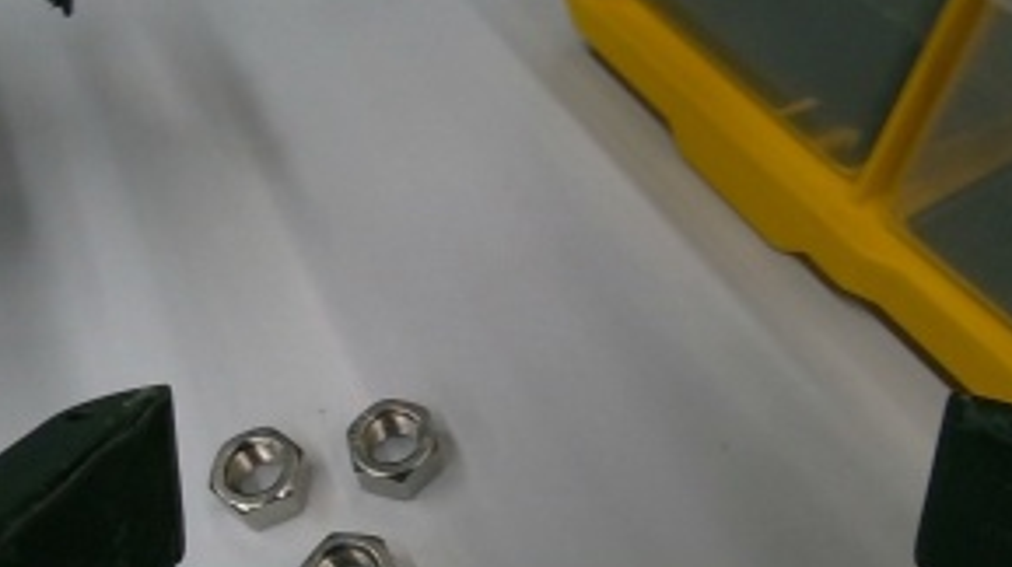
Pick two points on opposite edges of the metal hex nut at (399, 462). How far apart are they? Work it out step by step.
Physical size: about 2.4 cm
Opposite edges: (375, 403), (412, 494)
Size in the image = sqrt((412 - 375)^2 + (494 - 403)^2) = 98 px
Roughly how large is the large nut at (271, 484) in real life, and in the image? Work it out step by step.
Physical size: about 2.4 cm
Opposite edges: (229, 442), (298, 512)
Size in the image = sqrt((298 - 229)^2 + (512 - 442)^2) = 98 px
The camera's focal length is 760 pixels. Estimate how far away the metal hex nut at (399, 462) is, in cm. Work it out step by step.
Depth = focal length * physical size / size in the image = 760 * 2.4 / 98 = 18.6 cm
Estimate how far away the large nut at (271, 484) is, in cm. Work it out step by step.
Depth = focal length * physical size / size in the image = 760 * 2.4 / 98 = 18.6 cm
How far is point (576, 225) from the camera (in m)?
0.235
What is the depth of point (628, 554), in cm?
17.7
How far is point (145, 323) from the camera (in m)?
0.224
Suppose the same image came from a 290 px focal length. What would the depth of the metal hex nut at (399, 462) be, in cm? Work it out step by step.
Depth = focal length * physical size / size in the image = 290 * 2.4 / 98 = 7.1 cm
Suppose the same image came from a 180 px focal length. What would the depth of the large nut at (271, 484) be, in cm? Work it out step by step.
Depth = focal length * physical size / size in the image = 180 * 2.4 / 98 = 4.4 cm
